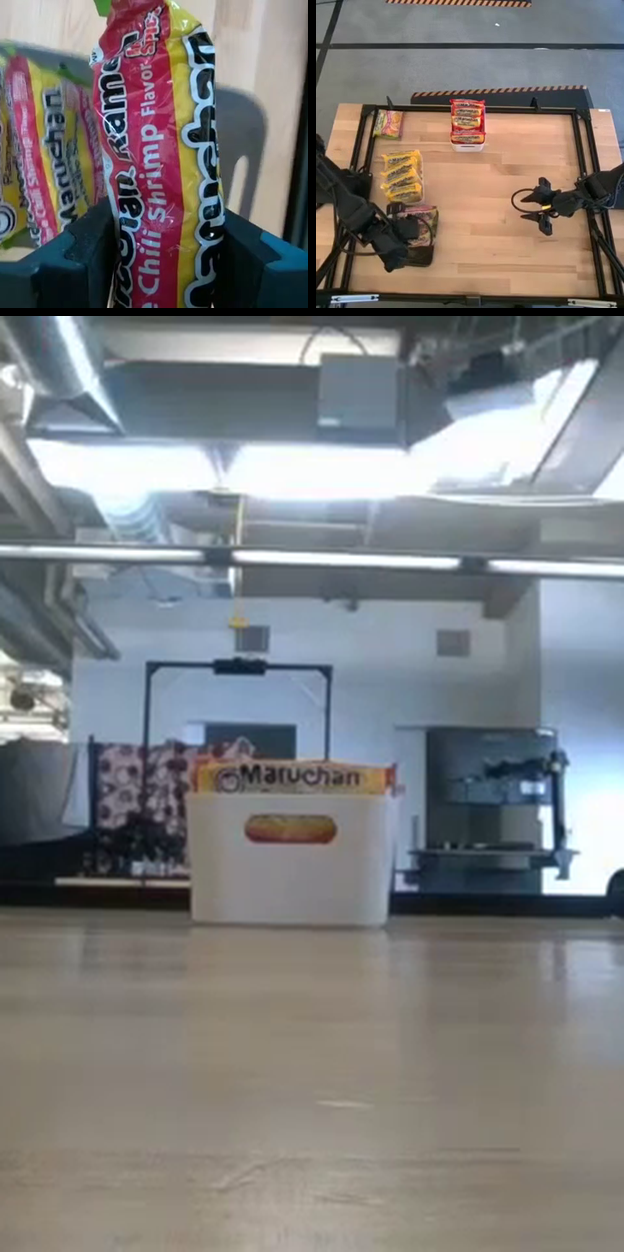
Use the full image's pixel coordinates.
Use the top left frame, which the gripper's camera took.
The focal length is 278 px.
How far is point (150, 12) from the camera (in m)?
0.07
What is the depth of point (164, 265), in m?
0.07
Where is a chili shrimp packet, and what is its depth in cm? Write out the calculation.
Location: (156, 154)
Edges: (102, 157), (217, 150)
Apparent span = √((217 - 102)² + (157 - 150)²) = 115 px
Actual span ≈ 3.0 cm
Distance from the camera = focal length × actual span / apparent span = 278 × 3.0 / 115 = 7.3 cm
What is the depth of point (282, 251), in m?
0.06
